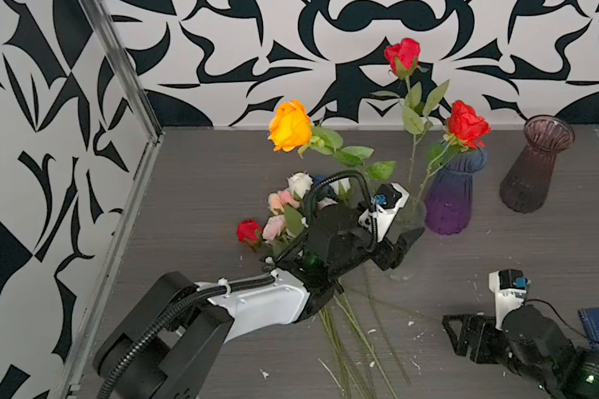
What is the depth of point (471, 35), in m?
1.097
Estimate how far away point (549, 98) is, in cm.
122.6
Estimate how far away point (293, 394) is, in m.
0.835
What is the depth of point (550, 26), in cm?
107.6
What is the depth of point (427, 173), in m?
0.823
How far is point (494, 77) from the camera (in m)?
1.175
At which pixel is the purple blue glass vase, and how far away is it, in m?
(447, 201), 1.072 m
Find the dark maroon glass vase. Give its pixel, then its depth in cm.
(526, 184), 101.7 cm
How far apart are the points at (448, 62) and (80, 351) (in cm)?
98.9
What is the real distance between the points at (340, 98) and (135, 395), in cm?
88.8
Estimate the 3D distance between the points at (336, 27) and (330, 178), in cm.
56.0
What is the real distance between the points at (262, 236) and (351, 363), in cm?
31.1
